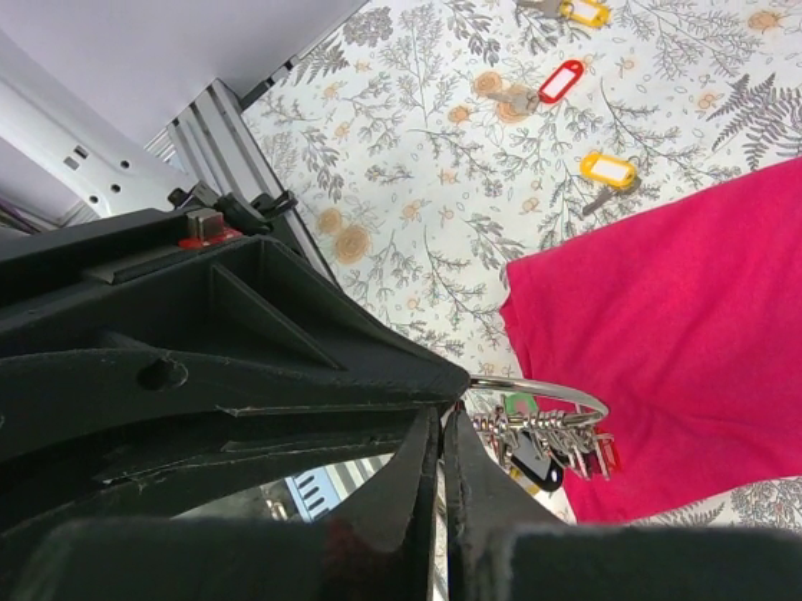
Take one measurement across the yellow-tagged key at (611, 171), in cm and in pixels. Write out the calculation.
Physical size ~ 4.8 cm
Edges: (581, 161), (634, 179)
Size in pixels = sqrt((634 - 581)**2 + (179 - 161)**2) = 56 px
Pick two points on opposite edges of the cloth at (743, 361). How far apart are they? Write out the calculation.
Physical size ~ 21.2 cm
Edges: (693, 195), (778, 477)
Size in pixels = sqrt((778 - 693)**2 + (477 - 195)**2) = 295 px
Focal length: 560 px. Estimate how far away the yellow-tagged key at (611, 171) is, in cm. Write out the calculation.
Depth = focal length * physical size / size in pixels = 560 * 4.8 / 56 = 48.0 cm
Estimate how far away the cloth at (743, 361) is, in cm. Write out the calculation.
Depth = focal length * physical size / size in pixels = 560 * 21.2 / 295 = 40.2 cm
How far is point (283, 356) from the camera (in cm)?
14.7
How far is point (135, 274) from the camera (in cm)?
13.3
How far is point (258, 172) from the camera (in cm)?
61.4
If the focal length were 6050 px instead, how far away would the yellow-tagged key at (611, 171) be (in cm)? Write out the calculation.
Depth = focal length * physical size / size in pixels = 6050 * 4.8 / 56 = 518.6 cm
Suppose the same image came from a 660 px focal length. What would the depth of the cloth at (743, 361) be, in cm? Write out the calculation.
Depth = focal length * physical size / size in pixels = 660 * 21.2 / 295 = 47.4 cm
